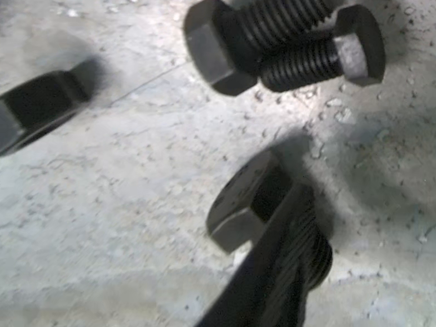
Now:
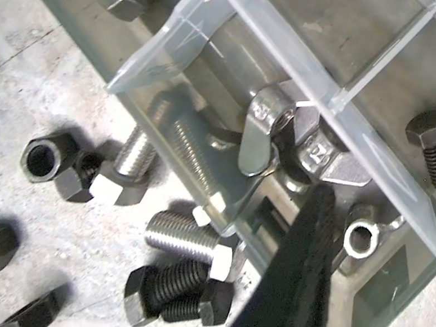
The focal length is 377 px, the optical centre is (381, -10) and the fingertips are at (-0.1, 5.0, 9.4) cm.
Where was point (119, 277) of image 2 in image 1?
[176, 38]
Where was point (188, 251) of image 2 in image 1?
out of view
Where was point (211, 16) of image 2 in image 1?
out of view
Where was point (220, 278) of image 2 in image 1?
out of view
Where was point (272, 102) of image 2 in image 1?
out of view
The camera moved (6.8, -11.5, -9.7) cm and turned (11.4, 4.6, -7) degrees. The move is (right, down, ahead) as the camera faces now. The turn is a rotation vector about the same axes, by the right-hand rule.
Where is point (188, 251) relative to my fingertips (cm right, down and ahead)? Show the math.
In image 1: out of view, so can't triangulate
Estimated depth ≈ 18.4 cm
Right of the camera ≈ -9.6 cm
Down from the camera ≈ 12.0 cm
From the fingertips = (right, down, depth) - fingertips = (-9.6, 12.0, 18.4) - (-0.1, 5.0, 9.4) = (-9.5, 7.0, 9.0) cm
If I closed now, would that point be between the fingertips? no
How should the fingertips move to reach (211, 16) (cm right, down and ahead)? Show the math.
In image 1: out of view, so can't triangulate
Estimated depth ≈ 18.2 cm
Right of the camera = (x - centre x) × depth / focal length = (211 - 381) × 18.2 / 377 = -8.2 cm
Down from the camera = (y - centre y) × depth / focal length = (16 - (-10)) × 18.2 / 377 = 1.3 cm
From the fingertips = (right, down, depth) - fingertips = (-8.2, 1.3, 18.2) - (-0.1, 5.0, 9.4) = (-8.1, -3.7, 8.8) cm
If I closed now, would that point be between the fingertips? no
